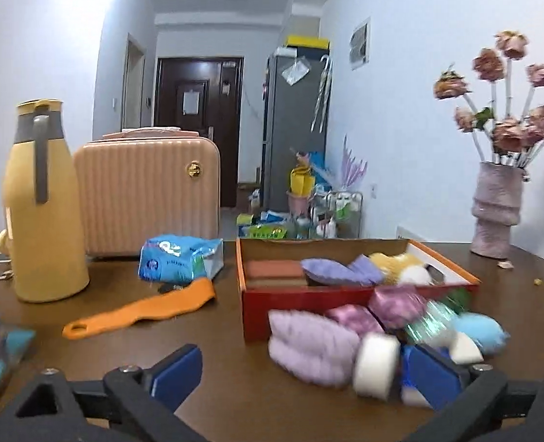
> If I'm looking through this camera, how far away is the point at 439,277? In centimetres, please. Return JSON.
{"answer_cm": 53.8}
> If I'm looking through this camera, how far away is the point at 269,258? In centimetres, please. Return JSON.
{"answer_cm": 62.4}
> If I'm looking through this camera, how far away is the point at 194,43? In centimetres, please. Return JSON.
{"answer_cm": 451.6}
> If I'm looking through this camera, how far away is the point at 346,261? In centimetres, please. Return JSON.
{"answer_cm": 64.0}
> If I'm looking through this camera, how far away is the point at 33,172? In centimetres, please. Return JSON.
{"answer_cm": 44.1}
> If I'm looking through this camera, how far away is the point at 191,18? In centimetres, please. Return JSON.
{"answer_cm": 420.7}
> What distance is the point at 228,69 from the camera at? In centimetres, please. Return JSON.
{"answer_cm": 467.2}
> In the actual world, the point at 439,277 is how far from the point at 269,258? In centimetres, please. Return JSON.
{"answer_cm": 28.8}
